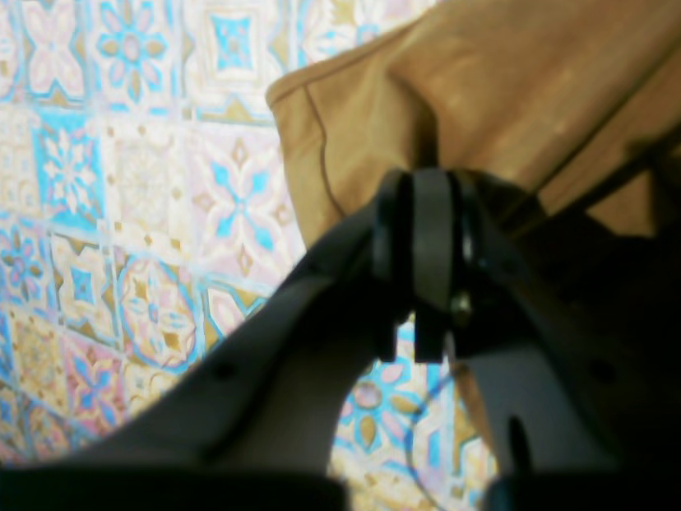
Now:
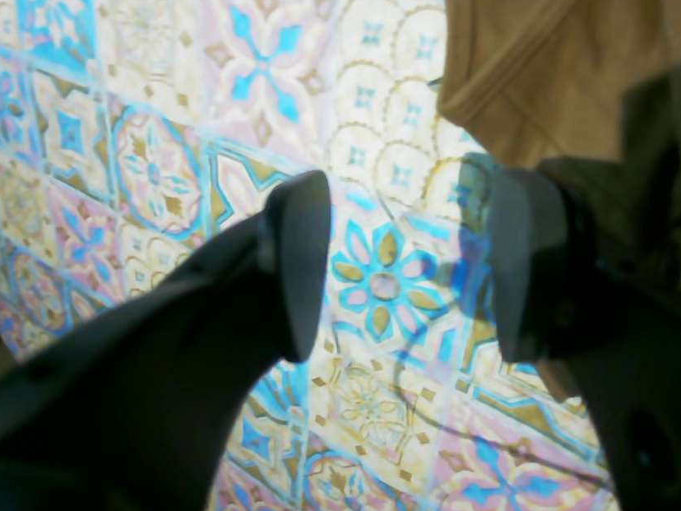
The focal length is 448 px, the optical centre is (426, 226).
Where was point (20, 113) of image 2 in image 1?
[40, 273]
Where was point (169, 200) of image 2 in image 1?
[167, 336]
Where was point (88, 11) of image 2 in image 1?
[99, 180]
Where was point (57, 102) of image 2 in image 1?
[71, 259]
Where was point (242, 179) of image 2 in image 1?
[230, 308]
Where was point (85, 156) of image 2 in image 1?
[95, 305]
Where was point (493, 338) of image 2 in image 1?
[475, 435]
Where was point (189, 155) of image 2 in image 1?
[183, 291]
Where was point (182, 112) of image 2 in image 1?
[176, 254]
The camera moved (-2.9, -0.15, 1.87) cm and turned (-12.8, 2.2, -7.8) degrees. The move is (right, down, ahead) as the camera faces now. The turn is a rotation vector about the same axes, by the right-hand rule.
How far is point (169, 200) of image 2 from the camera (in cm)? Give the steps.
Match in image 1: (167, 336)
Lens distortion: small
Corrected for the turn = (167, 336) rotated by (12.8, -2.2, 7.8) degrees = (143, 198)
Disparity in x = 143 - 169 = -26 px
Pixels from centre = 143 - 426 = -283 px
Depth = (focal length * move right - pixels from centre * move ahead) / disparity = (448 * (-2.9) - (-283) * 1.87) / (-26) = (-1299.2 - (-529.21)) / (-26) = -769.99 / (-26) = 29.6 cm
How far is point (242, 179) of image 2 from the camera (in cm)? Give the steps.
Match in image 1: (230, 308)
Lens distortion: small
Corrected for the turn = (230, 308) rotated by (12.8, -2.2, 7.8) degrees = (208, 179)
Disparity in x = 208 - 242 = -34 px
Pixels from centre = 208 - 426 = -218 px
Depth = (focal length * move right - pixels from centre * move ahead) / disparity = (448 * (-2.9) - (-218) * 1.87) / (-34) = (-1299.2 - (-407.66)) / (-34) = -891.54 / (-34) = 26.2 cm
